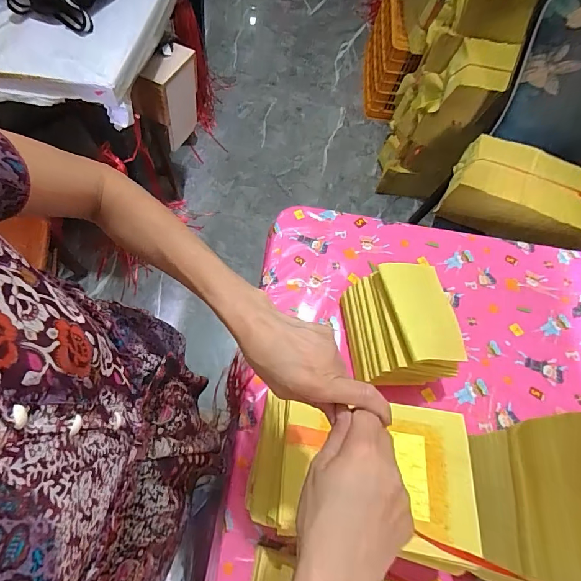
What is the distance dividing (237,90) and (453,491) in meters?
1.934

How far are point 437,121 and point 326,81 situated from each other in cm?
79.8

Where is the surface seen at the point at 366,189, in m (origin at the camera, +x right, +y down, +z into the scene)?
(0.324, -0.474, 1.755)

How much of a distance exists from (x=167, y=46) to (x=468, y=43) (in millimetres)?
939

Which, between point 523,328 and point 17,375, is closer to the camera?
point 17,375

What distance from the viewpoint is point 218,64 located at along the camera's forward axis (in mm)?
1924

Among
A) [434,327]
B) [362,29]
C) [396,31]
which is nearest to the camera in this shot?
[434,327]

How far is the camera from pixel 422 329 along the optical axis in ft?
1.973

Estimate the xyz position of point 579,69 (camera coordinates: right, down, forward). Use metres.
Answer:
(0.687, -0.547, 0.983)

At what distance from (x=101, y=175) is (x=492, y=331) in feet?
2.298

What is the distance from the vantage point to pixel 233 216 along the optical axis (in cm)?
160.2

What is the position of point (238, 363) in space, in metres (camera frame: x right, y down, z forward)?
(-0.090, 0.108, 0.609)

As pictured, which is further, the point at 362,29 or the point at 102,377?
the point at 362,29

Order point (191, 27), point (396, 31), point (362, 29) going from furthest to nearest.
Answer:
point (362, 29) → point (396, 31) → point (191, 27)

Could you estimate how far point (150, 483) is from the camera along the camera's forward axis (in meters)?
0.411

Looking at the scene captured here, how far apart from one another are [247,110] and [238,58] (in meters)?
0.381

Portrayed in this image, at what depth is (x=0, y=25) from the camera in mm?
789

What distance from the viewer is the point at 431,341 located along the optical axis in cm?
59.5

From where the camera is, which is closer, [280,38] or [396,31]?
[396,31]

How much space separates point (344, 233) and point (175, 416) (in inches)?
19.12

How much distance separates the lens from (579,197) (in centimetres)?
107.1

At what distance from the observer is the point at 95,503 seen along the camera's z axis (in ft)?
0.854

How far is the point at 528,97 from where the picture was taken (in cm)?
107.4
